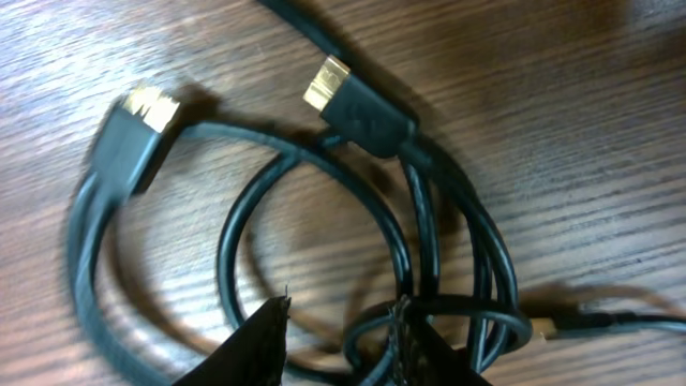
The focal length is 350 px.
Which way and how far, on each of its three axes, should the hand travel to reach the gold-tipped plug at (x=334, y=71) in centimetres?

Left: 0.2 cm, then up: 6.1 cm, then forward: 2.7 cm.

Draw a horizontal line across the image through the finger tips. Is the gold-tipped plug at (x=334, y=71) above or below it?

Above.

